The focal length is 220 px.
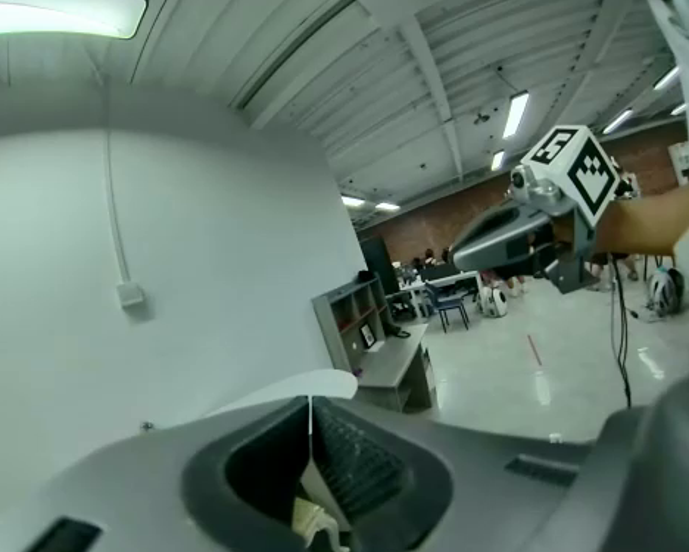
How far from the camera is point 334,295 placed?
4.974 ft

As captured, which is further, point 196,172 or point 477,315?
point 477,315

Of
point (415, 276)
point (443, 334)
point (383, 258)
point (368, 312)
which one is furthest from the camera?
point (415, 276)

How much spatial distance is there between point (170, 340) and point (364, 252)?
2.046m

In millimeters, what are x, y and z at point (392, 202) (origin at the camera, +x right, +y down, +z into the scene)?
(1129, -1710, 5081)

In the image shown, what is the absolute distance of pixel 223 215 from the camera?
1.045m

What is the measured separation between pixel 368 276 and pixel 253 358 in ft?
4.221

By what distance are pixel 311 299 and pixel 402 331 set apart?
978 mm

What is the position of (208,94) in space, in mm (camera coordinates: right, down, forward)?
(-869, -1253, 1096)

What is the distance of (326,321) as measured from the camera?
1410 mm

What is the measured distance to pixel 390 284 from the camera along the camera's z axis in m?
2.425

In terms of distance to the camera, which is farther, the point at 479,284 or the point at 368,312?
the point at 479,284

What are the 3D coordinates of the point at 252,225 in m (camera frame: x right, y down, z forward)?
(-0.523, -0.295, 1.194)

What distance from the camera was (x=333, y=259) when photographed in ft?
5.831

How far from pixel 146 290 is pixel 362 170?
3.465m

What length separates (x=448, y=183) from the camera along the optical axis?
516.4 centimetres

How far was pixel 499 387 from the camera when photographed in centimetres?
169.1

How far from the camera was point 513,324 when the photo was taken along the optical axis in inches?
108.17

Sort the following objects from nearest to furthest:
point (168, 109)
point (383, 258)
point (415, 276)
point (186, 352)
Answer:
point (186, 352) → point (168, 109) → point (383, 258) → point (415, 276)

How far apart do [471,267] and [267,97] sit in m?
1.756

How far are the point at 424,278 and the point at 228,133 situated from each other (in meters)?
3.468

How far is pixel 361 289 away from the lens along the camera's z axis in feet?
6.099

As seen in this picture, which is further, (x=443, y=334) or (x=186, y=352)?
(x=443, y=334)
